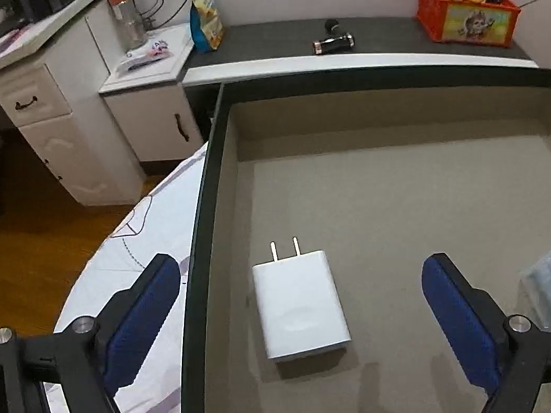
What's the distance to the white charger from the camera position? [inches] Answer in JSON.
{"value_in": 5.5}
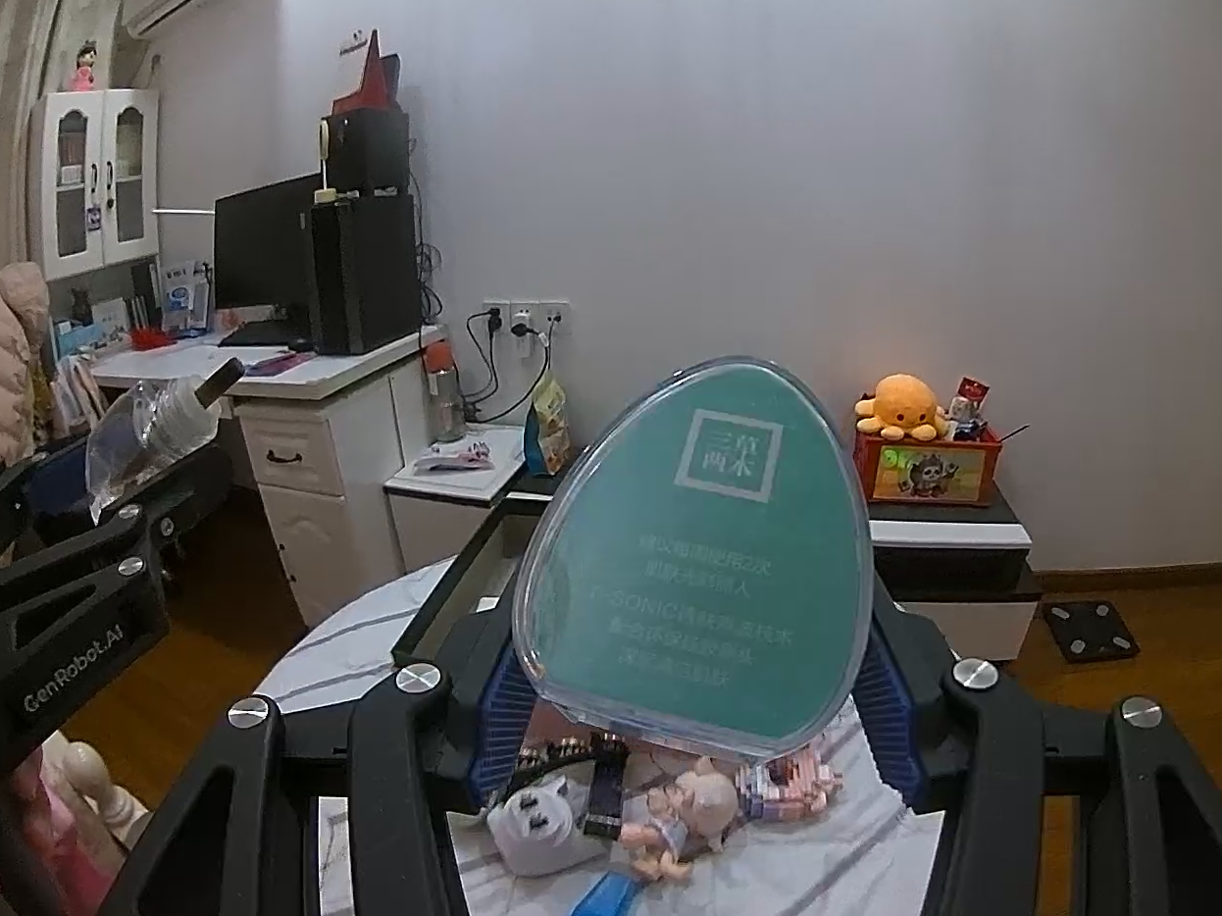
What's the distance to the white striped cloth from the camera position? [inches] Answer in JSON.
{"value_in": 9.0}
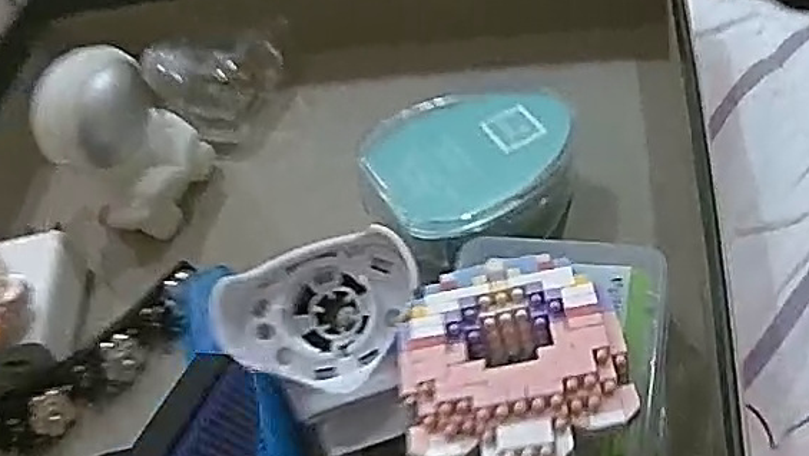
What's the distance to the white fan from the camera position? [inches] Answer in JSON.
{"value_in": 9.1}
